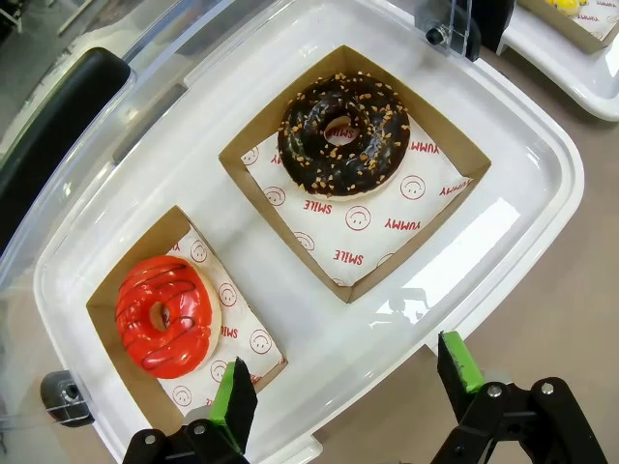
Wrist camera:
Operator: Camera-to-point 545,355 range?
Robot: 20.3 centimeters.
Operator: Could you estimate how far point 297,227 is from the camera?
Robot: 24.2 centimeters.
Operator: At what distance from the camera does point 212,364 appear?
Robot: 24.5 centimeters.
